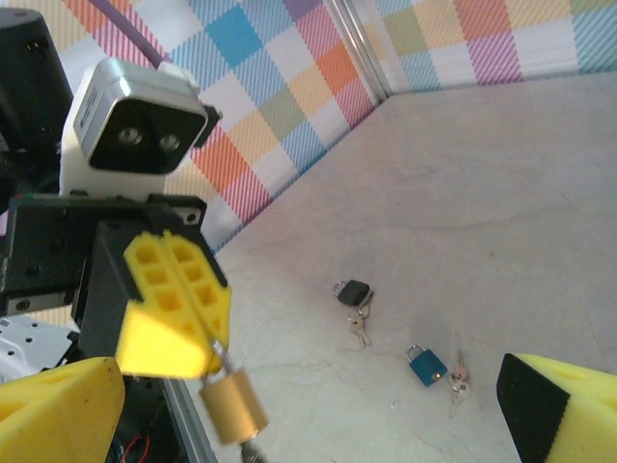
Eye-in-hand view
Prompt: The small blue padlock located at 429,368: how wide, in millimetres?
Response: 25

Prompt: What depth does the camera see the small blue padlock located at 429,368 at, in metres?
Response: 0.33

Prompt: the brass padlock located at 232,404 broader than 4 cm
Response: no

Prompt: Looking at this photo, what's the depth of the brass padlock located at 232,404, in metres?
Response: 0.14

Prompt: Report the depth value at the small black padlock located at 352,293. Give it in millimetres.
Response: 449

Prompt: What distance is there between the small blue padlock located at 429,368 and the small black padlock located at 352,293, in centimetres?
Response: 14

